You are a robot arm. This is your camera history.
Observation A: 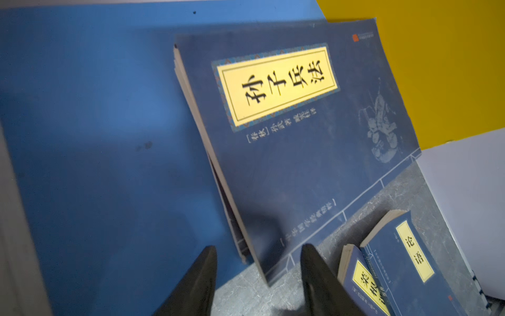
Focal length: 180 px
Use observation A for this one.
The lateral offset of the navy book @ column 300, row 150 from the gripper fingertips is 0.03 m to the right.
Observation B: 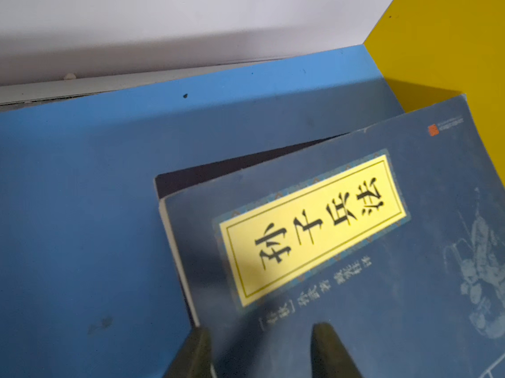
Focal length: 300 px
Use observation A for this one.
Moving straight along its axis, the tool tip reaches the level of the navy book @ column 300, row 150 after 0.05 m.
